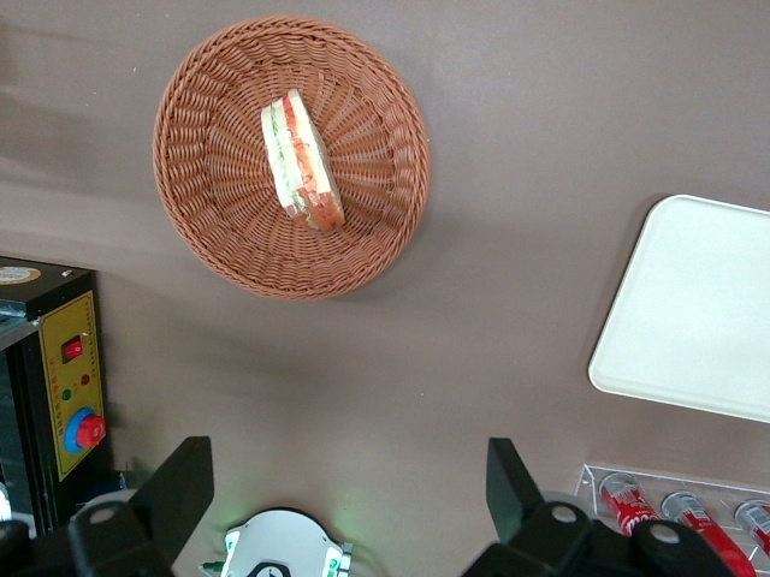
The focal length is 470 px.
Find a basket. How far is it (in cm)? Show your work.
Location: (212, 168)
Edge pixels: (154, 158), (428, 158)
Size in pixels = 428 - 154 = 274 px
Actual size: about 29.1 cm
Depth = focal length * actual size / size in pixels = 470 * 29.1 / 274 = 49.9 cm
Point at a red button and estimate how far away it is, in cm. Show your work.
Location: (92, 429)
Edge pixels: (90, 415), (90, 446)
Size in pixels = 446 - 415 = 31 px
Actual size: about 4.0 cm
Depth = focal length * actual size / size in pixels = 470 * 4.0 / 31 = 60.6 cm
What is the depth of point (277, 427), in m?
0.68
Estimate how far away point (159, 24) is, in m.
0.50
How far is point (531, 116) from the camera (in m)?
0.51
